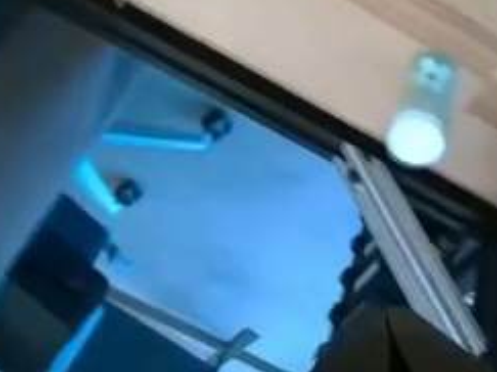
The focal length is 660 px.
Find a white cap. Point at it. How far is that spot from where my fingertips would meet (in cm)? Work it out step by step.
Where the fingertips would meet: pixel (393, 328), depth ≈ 10.9 cm
White cap: pixel (416, 135), depth ≈ 29.2 cm
Forward = object depth − fingertip depth = 29.2 − 10.9 = 18.3 cm
Right of the fingertips ≈ 2.8 cm
Down from the fingertips ≈ -5.4 cm
Total distance = √(forward² + right² + down²) = √(18.3² + 2.8² + (-5.4)²) = 19.3 cm
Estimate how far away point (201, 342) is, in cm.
200.3
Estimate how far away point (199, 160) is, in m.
1.477
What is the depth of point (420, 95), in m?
0.322
